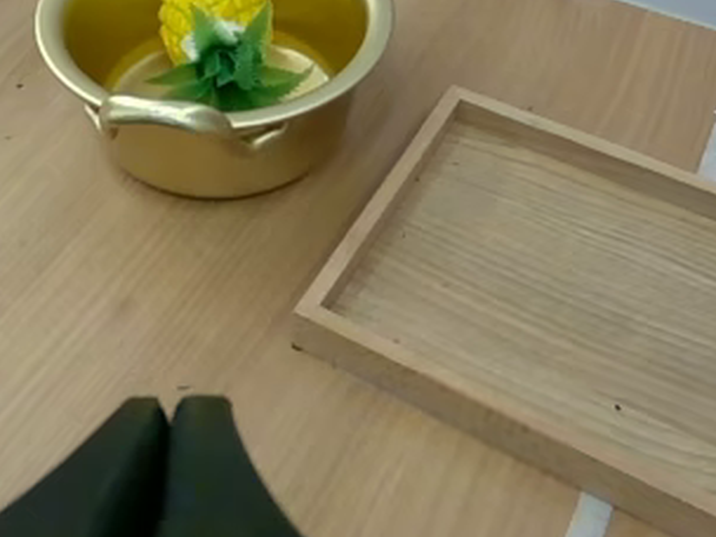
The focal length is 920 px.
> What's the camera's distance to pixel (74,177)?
437 mm.
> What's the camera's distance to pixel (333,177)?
448 mm.
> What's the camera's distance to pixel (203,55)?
431 mm.
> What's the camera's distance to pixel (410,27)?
524 mm.
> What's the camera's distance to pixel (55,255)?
408 mm.
